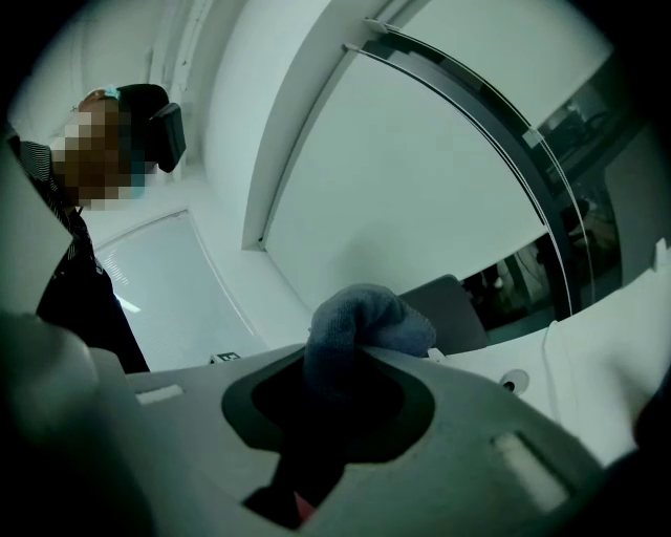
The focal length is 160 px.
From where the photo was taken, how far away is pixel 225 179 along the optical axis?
866 millimetres

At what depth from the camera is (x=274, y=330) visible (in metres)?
0.989

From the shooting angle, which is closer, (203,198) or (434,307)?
(434,307)

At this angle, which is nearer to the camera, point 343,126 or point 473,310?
point 473,310

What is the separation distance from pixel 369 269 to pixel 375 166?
384 millimetres

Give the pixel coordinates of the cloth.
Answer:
[363, 324]

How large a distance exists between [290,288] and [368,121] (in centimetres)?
110.2

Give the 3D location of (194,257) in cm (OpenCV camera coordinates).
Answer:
(-101.3, -6.2, 92.7)

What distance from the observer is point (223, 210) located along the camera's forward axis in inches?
43.57

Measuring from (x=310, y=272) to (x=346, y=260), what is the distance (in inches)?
11.60

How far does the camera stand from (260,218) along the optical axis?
0.963 m

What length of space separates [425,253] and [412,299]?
0.198 meters

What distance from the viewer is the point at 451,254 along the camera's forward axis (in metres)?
0.418

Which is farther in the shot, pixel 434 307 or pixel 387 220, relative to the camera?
pixel 387 220

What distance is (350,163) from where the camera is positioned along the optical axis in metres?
0.493

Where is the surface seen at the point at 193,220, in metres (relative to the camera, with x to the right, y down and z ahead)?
(-1.138, -0.366, 1.003)

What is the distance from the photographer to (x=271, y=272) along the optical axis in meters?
1.159

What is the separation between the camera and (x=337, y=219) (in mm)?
638
